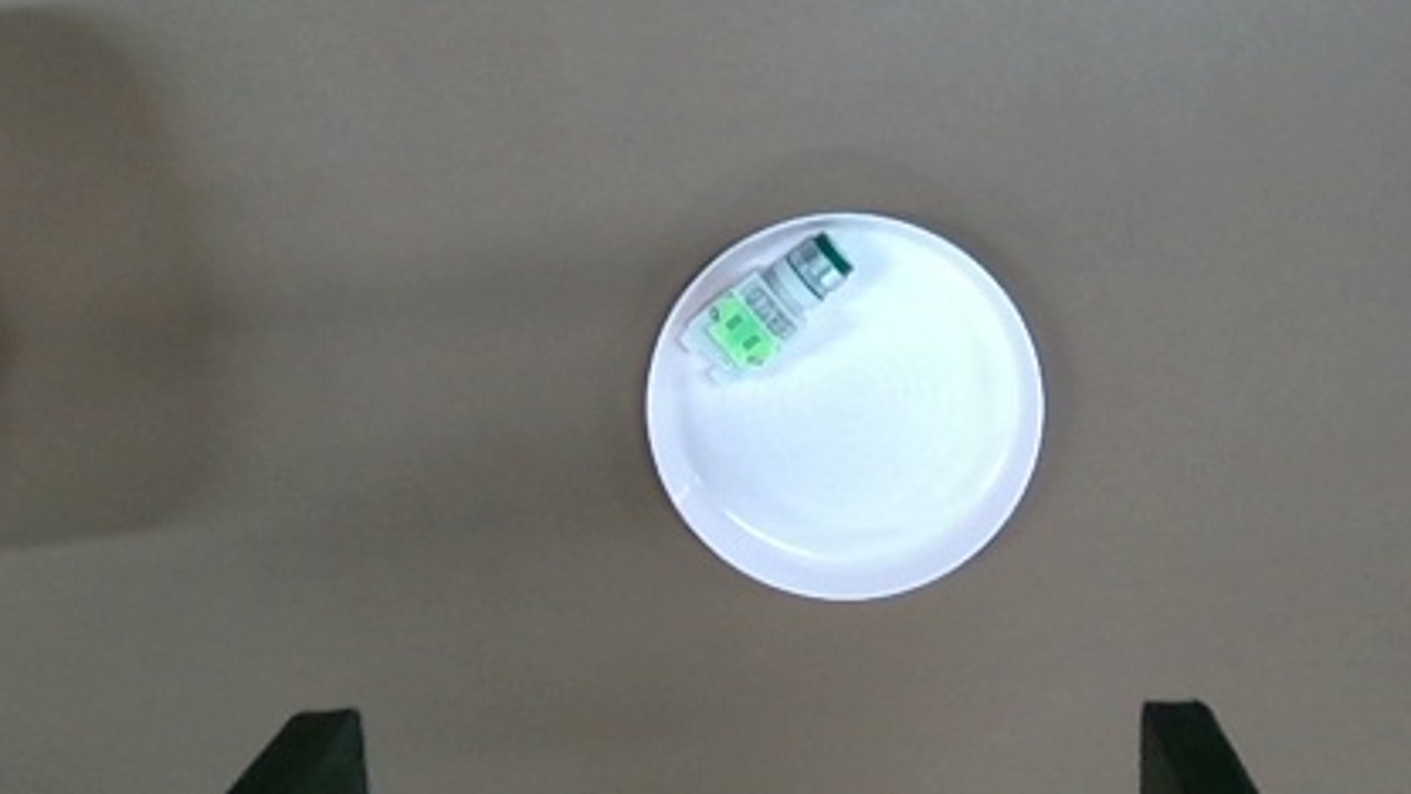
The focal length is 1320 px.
Determine whether the white plate is narrower than 10 cm. Answer in JSON.
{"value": false}

distance camera the white plate
Give it in cm. No need to be exact. Answer in JSON.
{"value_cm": 63}

